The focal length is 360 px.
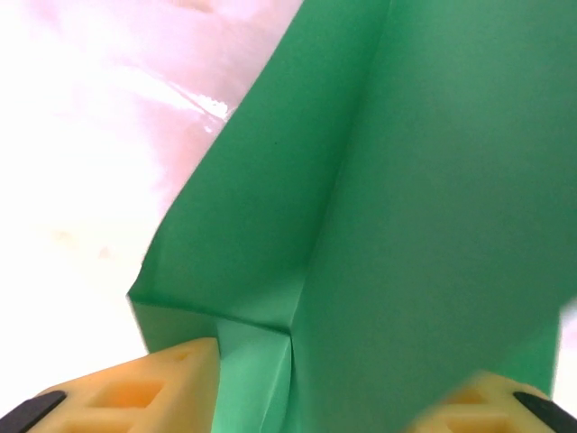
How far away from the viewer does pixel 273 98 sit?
8.3 cm

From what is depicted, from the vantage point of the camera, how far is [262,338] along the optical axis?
0.104 m

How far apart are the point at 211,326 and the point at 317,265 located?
1.32 inches

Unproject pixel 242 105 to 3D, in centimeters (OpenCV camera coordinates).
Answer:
(-1.1, -2.7, 8.4)

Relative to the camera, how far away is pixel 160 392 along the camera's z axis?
6.3 centimetres

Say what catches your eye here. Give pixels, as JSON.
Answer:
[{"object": "paper plane", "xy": [406, 180]}]

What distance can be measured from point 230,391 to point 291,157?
0.238ft

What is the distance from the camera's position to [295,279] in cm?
10.2

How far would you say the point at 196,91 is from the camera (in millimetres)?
88

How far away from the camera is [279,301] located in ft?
0.339

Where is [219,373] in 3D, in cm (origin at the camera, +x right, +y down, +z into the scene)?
(-1.9, 4.2, 9.8)

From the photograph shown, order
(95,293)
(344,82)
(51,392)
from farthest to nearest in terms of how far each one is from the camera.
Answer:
(95,293) → (344,82) → (51,392)

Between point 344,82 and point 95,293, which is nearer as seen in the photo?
point 344,82

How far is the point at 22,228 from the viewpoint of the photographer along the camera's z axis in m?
0.102

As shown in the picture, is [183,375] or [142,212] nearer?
[183,375]

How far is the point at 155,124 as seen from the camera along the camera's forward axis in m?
0.091

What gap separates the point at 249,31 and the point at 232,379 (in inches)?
3.75

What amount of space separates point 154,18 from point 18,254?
79mm
